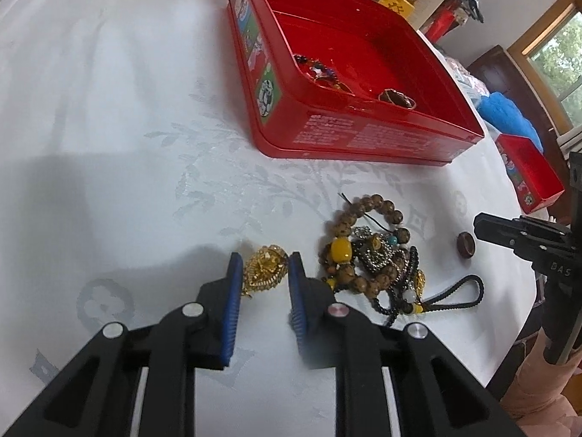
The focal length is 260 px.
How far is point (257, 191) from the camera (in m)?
0.16
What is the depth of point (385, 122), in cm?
15.7
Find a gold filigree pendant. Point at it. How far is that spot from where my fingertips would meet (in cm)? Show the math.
Where the fingertips would meet: pixel (264, 266), depth ≈ 13.1 cm
Gold filigree pendant: pixel (266, 269), depth ≈ 12.8 cm
Forward = object depth - fingertip depth = 12.8 - 13.1 = -0.3 cm
Right of the fingertips ≈ 0.1 cm
Down from the fingertips ≈ 0.1 cm
Distance = √(forward² + right² + down²) = √((-0.3)² + 0.1² + 0.1²) = 0.3 cm
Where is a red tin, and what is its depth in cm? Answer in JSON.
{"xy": [349, 134], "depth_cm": 16.5}
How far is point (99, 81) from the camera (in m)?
0.16
